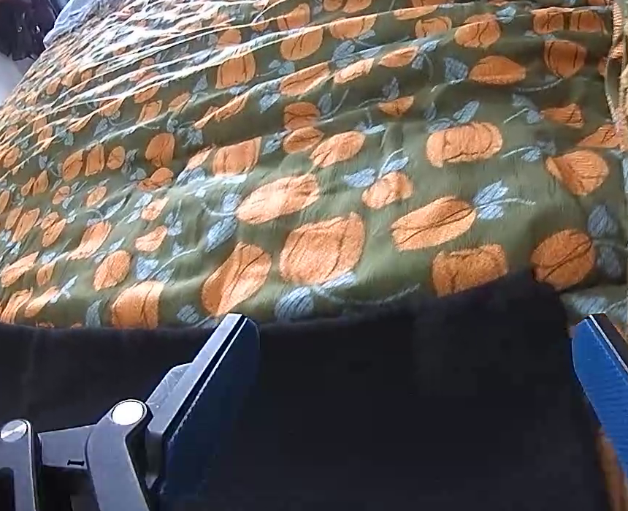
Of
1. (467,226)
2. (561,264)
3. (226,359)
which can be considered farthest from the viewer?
(467,226)

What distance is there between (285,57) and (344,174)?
19.9cm

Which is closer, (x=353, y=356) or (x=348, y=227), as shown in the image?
(x=353, y=356)

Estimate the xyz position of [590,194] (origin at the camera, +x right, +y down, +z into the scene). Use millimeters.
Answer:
(139, -29, 196)

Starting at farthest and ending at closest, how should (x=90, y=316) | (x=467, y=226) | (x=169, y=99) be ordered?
(x=169, y=99) → (x=90, y=316) → (x=467, y=226)

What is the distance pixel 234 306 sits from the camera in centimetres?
24.0

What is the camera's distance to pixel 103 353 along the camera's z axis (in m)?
0.247

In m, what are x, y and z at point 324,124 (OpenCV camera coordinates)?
(0.006, -0.098, 0.330)

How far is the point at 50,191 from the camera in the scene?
0.485 meters

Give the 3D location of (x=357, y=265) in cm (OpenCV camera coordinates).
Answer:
(2.2, 0.5, 22.3)

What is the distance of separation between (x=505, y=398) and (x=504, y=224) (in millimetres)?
93

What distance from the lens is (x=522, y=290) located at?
16.4 cm

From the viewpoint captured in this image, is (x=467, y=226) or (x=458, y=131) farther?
(x=458, y=131)

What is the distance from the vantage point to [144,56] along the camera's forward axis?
2.219 ft

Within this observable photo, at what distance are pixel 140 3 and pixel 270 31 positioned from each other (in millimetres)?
736

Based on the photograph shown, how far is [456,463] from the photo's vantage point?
0.439 ft

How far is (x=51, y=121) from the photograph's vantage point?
0.615 meters

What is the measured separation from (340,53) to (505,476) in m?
0.368

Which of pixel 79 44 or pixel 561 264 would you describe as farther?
pixel 79 44

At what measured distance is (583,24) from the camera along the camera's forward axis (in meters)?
0.277

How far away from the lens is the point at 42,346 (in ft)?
0.938

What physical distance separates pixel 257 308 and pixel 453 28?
290 mm

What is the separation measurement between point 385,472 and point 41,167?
571 mm
